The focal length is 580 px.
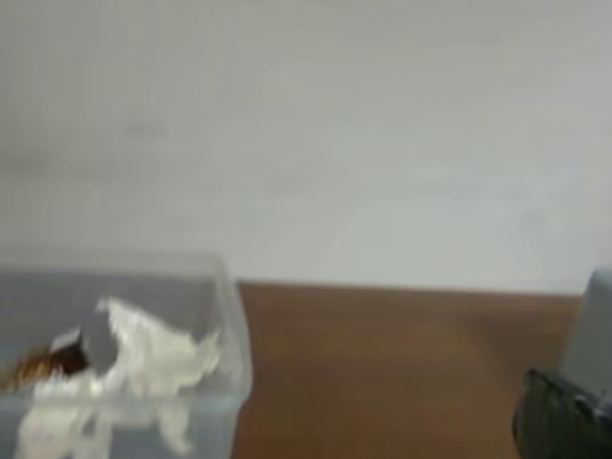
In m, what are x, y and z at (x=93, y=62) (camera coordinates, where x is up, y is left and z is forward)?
(0.166, 0.212, 0.547)

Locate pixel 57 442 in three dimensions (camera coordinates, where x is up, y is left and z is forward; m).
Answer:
(-0.108, 0.126, 0.284)

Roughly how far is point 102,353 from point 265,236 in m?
0.250

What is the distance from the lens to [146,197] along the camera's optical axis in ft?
1.991

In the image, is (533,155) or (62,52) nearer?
(62,52)

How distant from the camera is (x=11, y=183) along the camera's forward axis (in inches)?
22.55

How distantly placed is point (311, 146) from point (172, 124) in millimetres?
149

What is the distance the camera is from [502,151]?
666 millimetres

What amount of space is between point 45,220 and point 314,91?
1.048ft

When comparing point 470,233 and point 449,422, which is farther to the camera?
point 470,233

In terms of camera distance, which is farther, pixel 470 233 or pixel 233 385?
pixel 470 233

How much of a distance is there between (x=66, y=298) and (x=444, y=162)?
422 mm

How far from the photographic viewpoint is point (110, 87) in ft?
1.835

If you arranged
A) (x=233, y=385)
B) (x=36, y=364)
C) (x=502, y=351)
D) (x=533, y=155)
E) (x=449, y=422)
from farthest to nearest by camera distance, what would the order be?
(x=533, y=155)
(x=502, y=351)
(x=449, y=422)
(x=36, y=364)
(x=233, y=385)

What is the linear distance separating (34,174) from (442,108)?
440 millimetres

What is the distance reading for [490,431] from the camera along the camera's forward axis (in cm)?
47.7

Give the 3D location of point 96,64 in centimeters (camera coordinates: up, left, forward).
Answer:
(16.5, 20.9, 54.9)

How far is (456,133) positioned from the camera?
648 mm

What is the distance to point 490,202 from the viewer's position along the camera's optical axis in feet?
2.248

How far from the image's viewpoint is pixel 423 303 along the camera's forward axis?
26.61 inches

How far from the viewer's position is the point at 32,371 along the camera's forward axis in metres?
0.417

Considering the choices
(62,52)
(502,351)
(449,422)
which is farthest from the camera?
(502,351)

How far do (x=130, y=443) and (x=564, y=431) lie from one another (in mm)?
258
